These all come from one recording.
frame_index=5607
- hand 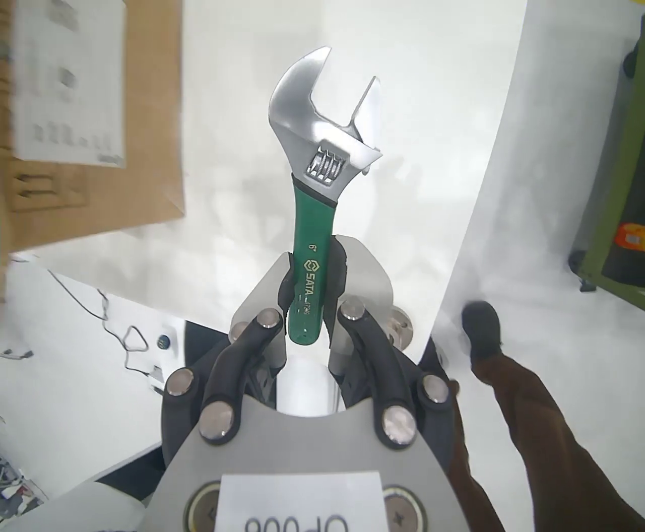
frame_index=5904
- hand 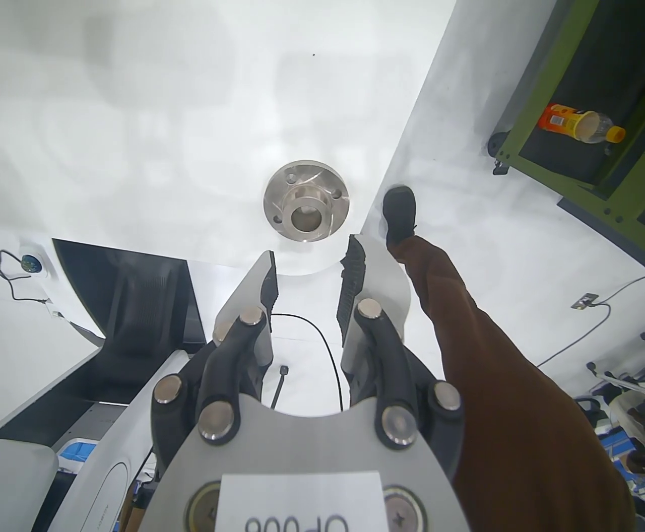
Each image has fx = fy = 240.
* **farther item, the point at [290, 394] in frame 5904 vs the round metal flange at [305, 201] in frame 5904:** The point at [290, 394] in frame 5904
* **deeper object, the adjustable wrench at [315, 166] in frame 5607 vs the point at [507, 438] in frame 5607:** The point at [507, 438] in frame 5607
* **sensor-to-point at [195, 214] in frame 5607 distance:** 28.1cm
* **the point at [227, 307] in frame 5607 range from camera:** 30.7cm
